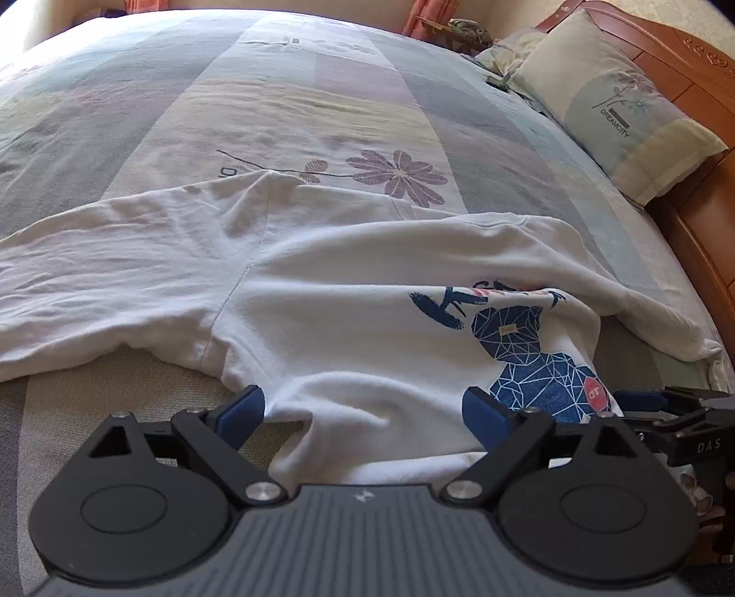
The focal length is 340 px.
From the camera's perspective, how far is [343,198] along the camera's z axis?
0.873 ft

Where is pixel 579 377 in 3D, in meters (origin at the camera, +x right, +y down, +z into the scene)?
(0.155, 0.048, 0.208)

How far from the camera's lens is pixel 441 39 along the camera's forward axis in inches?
57.88

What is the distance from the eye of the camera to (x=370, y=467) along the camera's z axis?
15.5 cm

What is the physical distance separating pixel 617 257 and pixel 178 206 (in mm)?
561

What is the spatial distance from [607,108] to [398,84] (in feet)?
1.893

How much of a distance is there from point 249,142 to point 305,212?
122 millimetres

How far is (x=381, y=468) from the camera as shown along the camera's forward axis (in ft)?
0.493

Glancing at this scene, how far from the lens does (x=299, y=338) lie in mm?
200

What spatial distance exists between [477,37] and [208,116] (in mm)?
1682

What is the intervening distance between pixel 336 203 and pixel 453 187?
0.158m

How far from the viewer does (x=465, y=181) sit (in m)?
0.369

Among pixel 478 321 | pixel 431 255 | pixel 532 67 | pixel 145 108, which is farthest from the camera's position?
pixel 532 67

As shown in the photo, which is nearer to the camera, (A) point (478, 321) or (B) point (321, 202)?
(A) point (478, 321)

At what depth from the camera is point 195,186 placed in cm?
24.2

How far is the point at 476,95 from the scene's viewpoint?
0.663 metres

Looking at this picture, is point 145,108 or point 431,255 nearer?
point 431,255

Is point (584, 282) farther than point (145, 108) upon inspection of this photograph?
No

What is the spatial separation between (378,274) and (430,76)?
2.167 ft

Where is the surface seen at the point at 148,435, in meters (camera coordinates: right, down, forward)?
(-0.060, 0.035, 0.076)

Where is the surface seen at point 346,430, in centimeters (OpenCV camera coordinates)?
(-0.9, 6.0, 16.1)

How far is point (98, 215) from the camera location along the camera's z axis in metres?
0.198

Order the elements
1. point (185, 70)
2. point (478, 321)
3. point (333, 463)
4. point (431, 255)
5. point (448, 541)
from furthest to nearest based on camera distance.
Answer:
point (185, 70) → point (431, 255) → point (478, 321) → point (333, 463) → point (448, 541)
